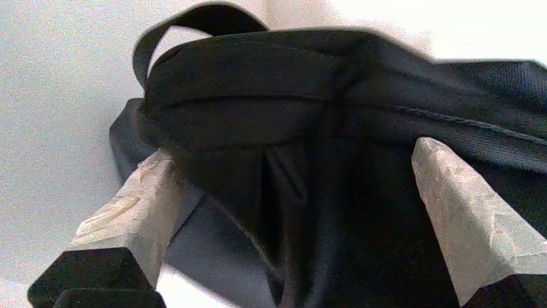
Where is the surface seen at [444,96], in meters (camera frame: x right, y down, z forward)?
(0.059, -0.020, 0.106)

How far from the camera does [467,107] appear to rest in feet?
0.344

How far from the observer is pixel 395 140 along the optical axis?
103mm

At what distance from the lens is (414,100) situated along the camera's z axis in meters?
0.105

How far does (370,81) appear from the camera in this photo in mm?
106

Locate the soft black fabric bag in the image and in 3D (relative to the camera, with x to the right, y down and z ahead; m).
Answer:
(300,131), at (0.009, -0.007, 0.102)

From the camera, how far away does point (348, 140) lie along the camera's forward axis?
10.4 centimetres

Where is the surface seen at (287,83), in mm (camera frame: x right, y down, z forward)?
(5, -23, 103)

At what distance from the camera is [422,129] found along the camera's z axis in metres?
0.103

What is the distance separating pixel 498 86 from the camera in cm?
10.9

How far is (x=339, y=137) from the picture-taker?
10.4 centimetres
